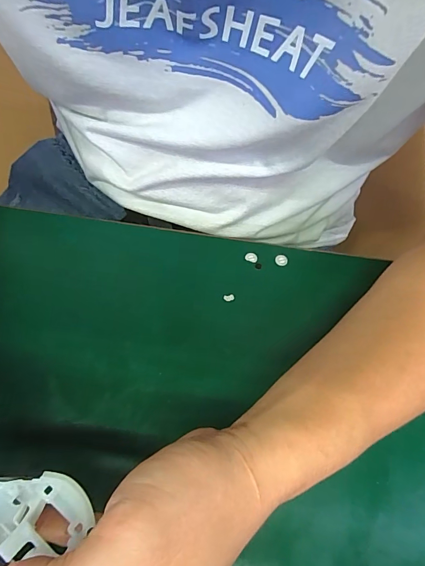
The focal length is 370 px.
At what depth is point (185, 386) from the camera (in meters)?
0.274

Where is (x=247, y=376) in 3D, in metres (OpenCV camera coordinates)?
(0.026, 0.072, 0.279)

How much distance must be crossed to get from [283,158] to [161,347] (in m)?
0.170

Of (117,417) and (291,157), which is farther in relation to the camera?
(291,157)

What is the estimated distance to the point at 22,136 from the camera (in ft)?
2.374

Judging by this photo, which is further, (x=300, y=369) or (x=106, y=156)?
(x=106, y=156)

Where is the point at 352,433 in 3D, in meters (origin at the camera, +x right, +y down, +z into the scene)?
(0.069, 0.075, 0.180)

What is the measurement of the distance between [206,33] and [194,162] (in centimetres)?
9.2

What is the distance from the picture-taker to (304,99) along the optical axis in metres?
0.222

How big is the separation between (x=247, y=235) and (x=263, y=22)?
0.599 feet

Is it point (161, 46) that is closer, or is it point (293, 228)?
point (161, 46)

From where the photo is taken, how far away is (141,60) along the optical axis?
26.5 cm

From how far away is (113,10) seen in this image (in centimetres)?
23.6

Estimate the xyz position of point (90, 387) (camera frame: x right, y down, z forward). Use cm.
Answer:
(-9.0, 7.8, 26.3)

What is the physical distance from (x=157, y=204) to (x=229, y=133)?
120 mm

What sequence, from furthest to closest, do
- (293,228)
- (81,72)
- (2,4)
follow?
(293,228), (81,72), (2,4)

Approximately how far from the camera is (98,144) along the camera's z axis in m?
0.335

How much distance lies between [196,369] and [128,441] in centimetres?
7.2

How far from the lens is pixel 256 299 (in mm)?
311

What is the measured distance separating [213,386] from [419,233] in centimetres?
38.1

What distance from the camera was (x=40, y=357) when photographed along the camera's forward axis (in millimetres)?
273

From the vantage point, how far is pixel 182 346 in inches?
11.32

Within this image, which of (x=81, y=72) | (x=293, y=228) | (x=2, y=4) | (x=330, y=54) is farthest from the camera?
(x=293, y=228)
